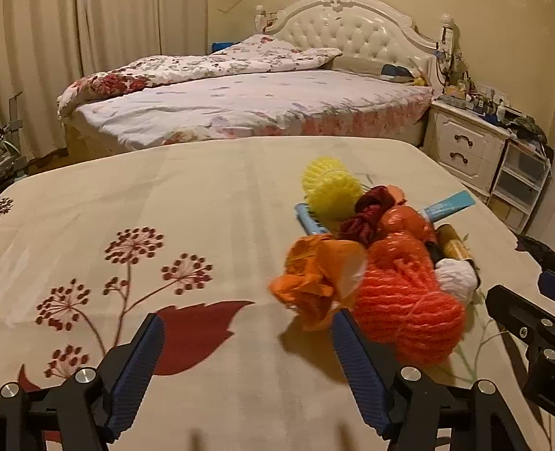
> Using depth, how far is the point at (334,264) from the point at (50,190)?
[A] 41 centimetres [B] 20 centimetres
[A] 41 centimetres
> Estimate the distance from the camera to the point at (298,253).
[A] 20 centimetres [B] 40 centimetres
[A] 20 centimetres
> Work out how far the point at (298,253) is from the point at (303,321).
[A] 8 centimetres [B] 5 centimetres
[B] 5 centimetres
